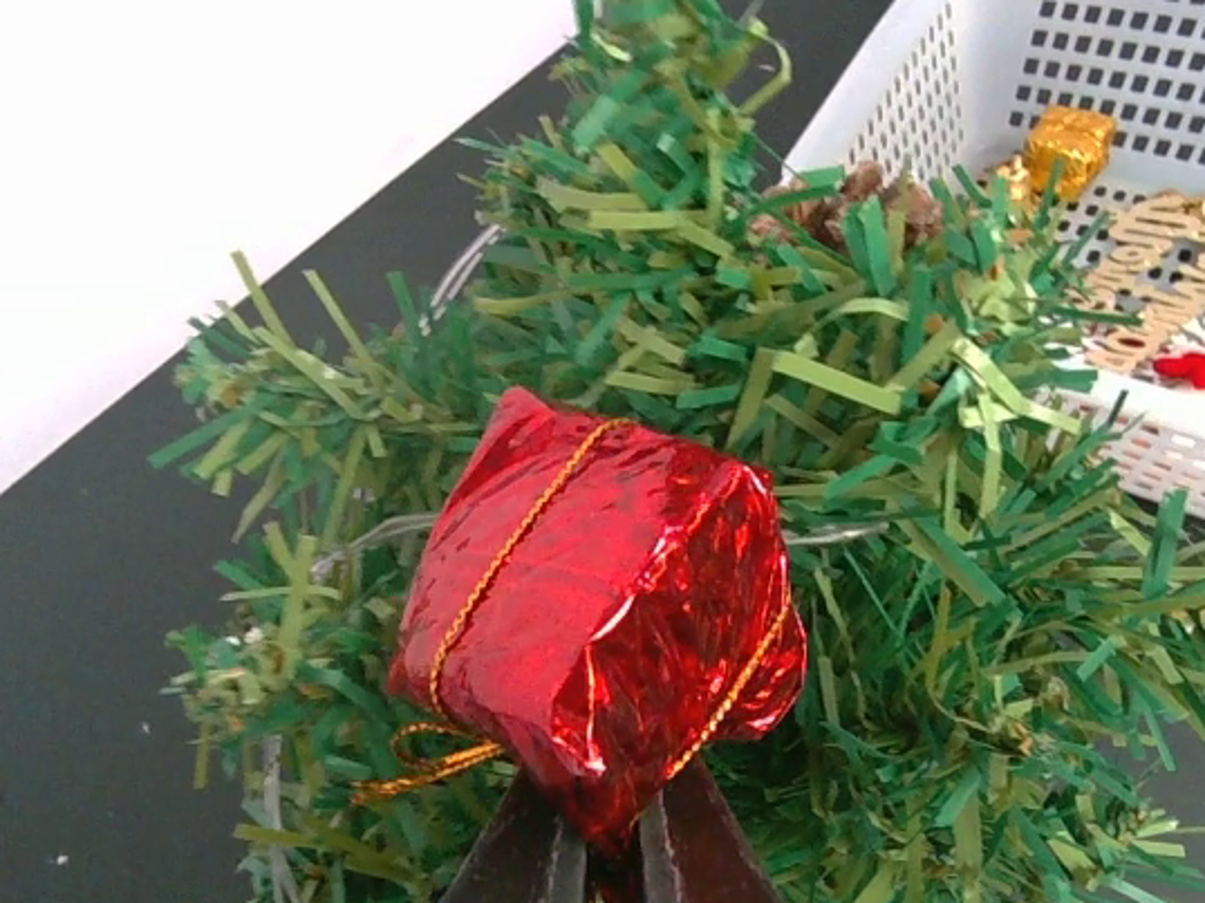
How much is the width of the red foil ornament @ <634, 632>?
3.8 cm or so.

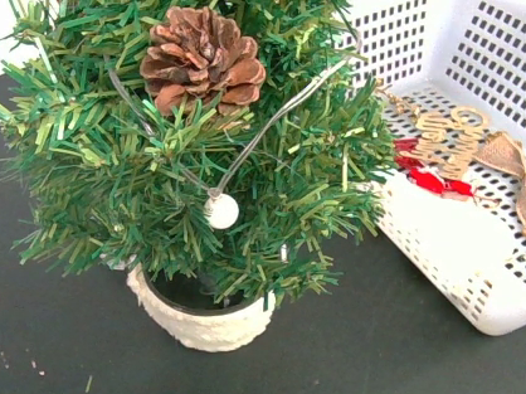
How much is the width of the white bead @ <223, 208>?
1.4 cm or so.

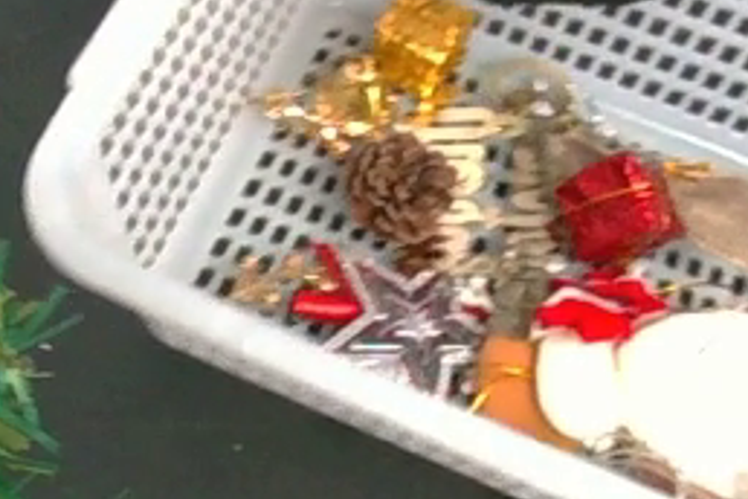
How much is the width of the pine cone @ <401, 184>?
4.3 cm or so.

